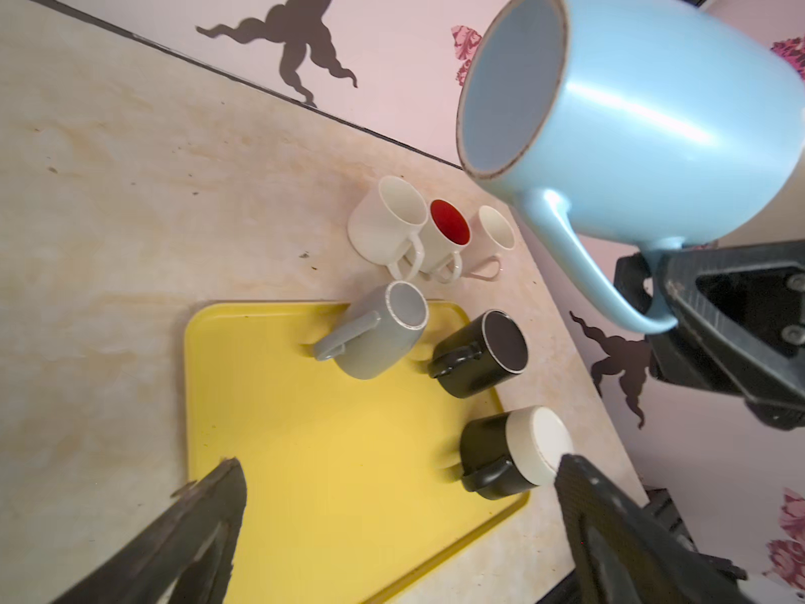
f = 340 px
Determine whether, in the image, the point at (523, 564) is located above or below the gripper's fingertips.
below
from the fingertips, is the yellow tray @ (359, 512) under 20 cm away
no
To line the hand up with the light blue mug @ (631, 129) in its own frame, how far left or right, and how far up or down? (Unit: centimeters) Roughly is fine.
right: 7 cm, then up: 8 cm
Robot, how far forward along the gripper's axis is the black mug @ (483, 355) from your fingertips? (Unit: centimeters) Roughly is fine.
around 25 cm
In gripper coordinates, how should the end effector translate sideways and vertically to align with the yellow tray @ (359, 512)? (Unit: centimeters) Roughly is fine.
left: 4 cm, then down: 23 cm
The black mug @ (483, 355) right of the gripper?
yes
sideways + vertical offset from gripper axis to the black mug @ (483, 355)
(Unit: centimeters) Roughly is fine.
right: 10 cm, then down: 15 cm
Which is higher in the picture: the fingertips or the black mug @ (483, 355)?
the black mug @ (483, 355)
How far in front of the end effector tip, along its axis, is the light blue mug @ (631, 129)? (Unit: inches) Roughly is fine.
around 2 in
